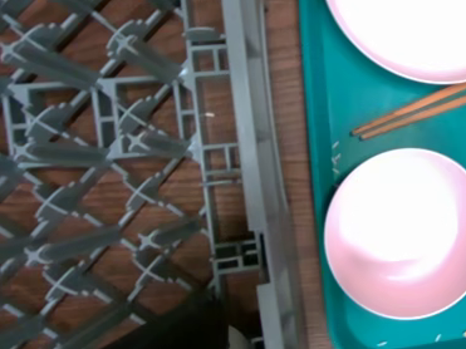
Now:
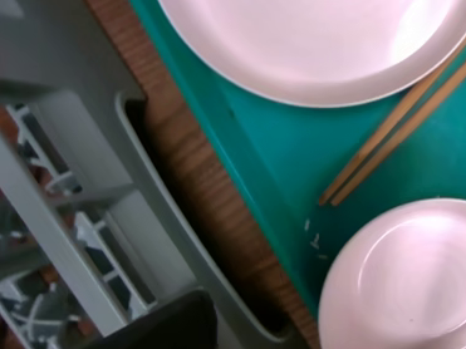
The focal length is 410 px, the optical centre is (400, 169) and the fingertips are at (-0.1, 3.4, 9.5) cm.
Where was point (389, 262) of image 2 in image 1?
[380, 194]
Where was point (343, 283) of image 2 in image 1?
[343, 195]
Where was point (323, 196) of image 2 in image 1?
[357, 129]
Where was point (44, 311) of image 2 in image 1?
[137, 110]
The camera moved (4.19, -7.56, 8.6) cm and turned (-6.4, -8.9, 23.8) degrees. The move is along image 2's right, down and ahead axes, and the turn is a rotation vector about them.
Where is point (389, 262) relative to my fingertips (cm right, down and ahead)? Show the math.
Match in image 1: (380, 194)
Lens distortion: small
Without the rotation = (380, 194) rotated by (6.4, 8.9, -23.8) degrees = (445, 142)
Shift in y = 142 - 262 = -120 px
Pixels from centre = 142 - 169 = -27 px
Depth = (focal length * move down - pixels from centre * move ahead) / shift = (410 * (-7.56) - (-27) * 8.6) / (-120) = (-3099.6 - (-232.2)) / (-120) = -2867.4 / (-120) = 23.9 cm
Right of the camera = (x - centre x) * depth / focal length = (389 - 400) * 23.9 / 410 = -0.6 cm
Down from the camera = (y - centre y) * depth / focal length = (262 - 169) * 23.9 / 410 = 5.4 cm
Offset = (right, down, depth) - fingertips = (-0.6, 5.4, 23.9) - (-0.1, 3.4, 9.5) = (-0.5, 2.0, 14.4) cm
Between the fingers? no
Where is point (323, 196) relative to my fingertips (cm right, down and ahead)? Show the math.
Match in image 1: (357, 129)
Lens distortion: small
Without the rotation = (357, 129) rotated by (6.4, 8.9, -23.8) degrees = (397, 92)
Shift in y = 92 - 196 = -104 px
Pixels from centre = 92 - 169 = -77 px
Depth = (focal length * move down - pixels from centre * move ahead) / shift = (410 * (-7.56) - (-77) * 8.6) / (-104) = (-3099.6 - (-662.2)) / (-104) = -2437.4 / (-104) = 23.4 cm
Right of the camera = (x - centre x) * depth / focal length = (323 - 400) * 23.4 / 410 = -4.4 cm
Down from the camera = (y - centre y) * depth / focal length = (196 - 169) * 23.4 / 410 = 1.5 cm
Offset = (right, down, depth) - fingertips = (-4.4, 1.5, 23.4) - (-0.1, 3.4, 9.5) = (-4.3, -1.9, 13.9) cm
Between the fingers? no
